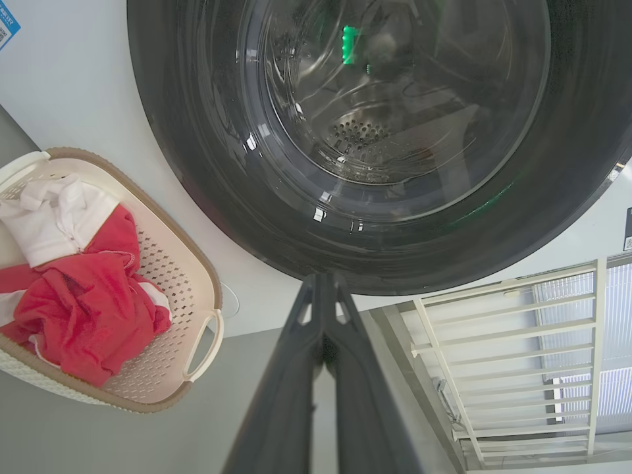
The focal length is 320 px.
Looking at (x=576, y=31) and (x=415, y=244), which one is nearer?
(x=576, y=31)

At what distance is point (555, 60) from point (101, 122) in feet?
1.623

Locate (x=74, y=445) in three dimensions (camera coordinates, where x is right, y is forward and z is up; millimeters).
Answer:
(-300, 397, -259)

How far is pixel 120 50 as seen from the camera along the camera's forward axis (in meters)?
0.336

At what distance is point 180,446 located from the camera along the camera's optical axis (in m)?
0.522

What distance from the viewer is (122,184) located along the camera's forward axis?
0.409 meters

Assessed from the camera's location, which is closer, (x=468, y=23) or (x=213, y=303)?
(x=468, y=23)

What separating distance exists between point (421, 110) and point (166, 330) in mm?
451

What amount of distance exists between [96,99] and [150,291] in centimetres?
25.6

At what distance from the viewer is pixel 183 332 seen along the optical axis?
46.7 centimetres

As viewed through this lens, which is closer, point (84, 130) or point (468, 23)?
point (468, 23)

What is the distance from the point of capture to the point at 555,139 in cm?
30.0

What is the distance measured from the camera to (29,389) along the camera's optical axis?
1.223 feet

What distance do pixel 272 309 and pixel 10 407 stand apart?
33.9 cm

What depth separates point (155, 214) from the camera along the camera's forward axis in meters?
0.445

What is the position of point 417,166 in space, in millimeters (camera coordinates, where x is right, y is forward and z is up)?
(120, 378, 84)

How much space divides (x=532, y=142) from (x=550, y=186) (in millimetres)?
49

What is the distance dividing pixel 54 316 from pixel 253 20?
0.352m

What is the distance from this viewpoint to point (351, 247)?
0.408m

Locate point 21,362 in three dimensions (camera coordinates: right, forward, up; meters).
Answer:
(-0.236, 0.254, -0.101)

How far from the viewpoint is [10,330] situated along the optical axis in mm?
320
